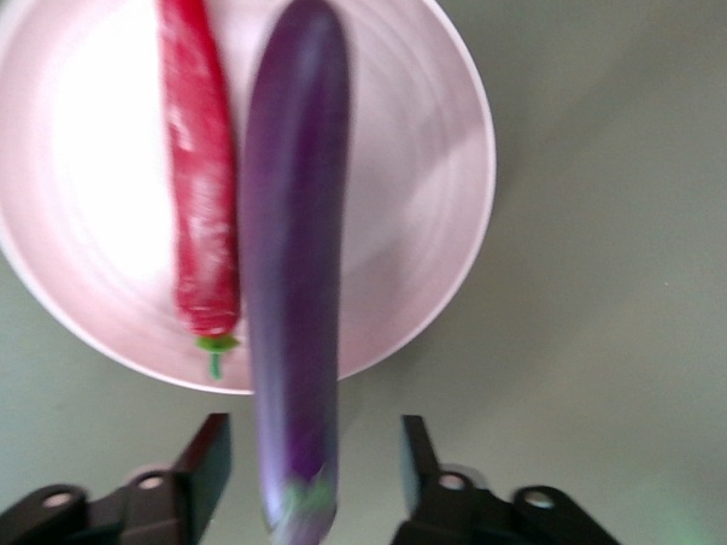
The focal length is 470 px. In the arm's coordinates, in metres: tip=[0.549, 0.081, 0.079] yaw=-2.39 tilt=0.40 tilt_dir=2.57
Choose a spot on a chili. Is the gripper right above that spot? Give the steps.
Chili: at (195, 171)
Where the gripper would land: (314, 419)
Gap right in the picture ≈ -0.040 m
Gap up in the picture ≈ 0.079 m
Picture right, in the arm's axes = (cos(yaw), sin(yaw)) = (cos(-2.39), sin(-2.39)) = (-0.731, -0.683)
Picture up, in the arm's axes = (-sin(yaw), cos(yaw)) = (0.683, -0.731)
Move = gap right × picture right + gap up × picture up = -0.040 × (-0.731, -0.683) + 0.079 × (0.683, -0.731) = (0.083, -0.030) m
New position = tip + move = (0.549, 0.081) + (0.083, -0.030) = (0.632, 0.051) m
Length of the move = √(0.083² + (-0.030)²) = 0.088 m
Lined up (within 0.02 m)? 0.088 ≥ 0.02, so no
